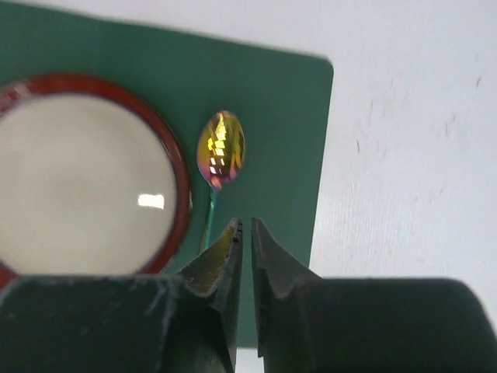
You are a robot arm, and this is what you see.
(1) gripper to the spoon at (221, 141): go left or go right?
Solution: left
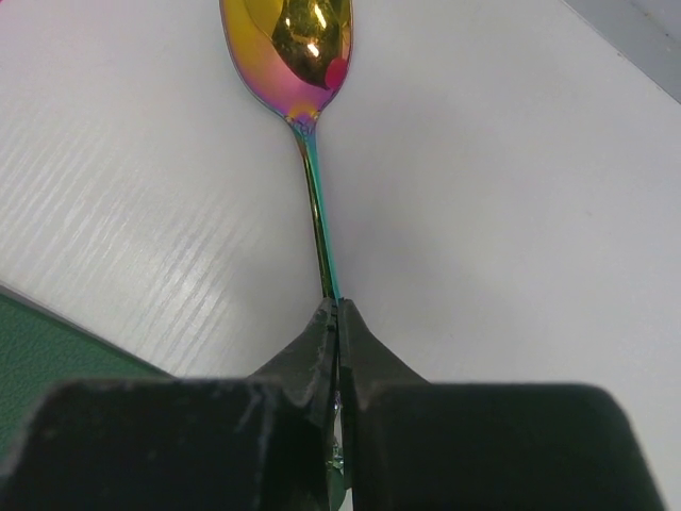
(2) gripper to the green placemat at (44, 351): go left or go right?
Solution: left
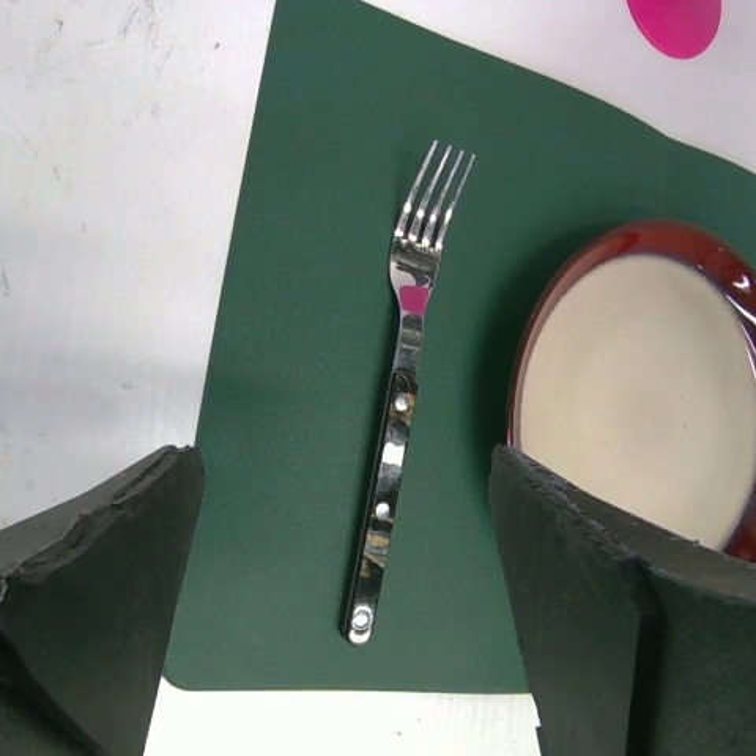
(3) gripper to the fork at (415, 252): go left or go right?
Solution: right
